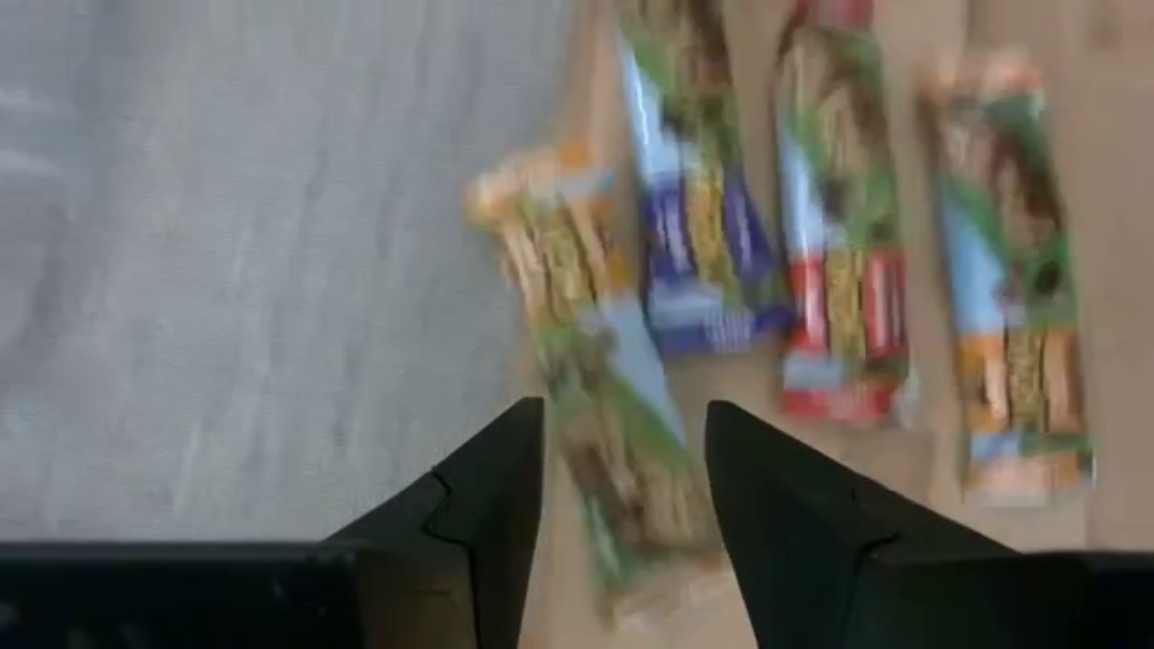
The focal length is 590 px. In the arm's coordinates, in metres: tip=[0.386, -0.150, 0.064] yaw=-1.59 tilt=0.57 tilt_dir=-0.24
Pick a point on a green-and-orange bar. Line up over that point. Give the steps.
Green-and-orange bar: pixel (586, 361)
Spot straight below the gripper: (591, 439)
Error right in the picture ≈ -0.001 m
Error up in the picture ≈ 0.021 m
Picture right, in the arm's axes = (cos(yaw), sin(yaw)) = (cos(-1.59), sin(-1.59)) = (-0.019, -1.000)
Picture up, in the arm's axes = (-sin(yaw), cos(yaw)) = (1.000, -0.019)
Move = error right · picture right + error up · picture up = -0.001 · (-0.019, -1.000) + 0.021 · (1.000, -0.019) = (0.021, 0.001) m
Goal = tip + move = (0.386, -0.150) + (0.021, 0.001) = (0.407, -0.149) m
Length of the move = √(0.021² + 0.001²) = 0.021 m
Lined up already (within 0.02 m)? 0.021 ≥ 0.02, so no
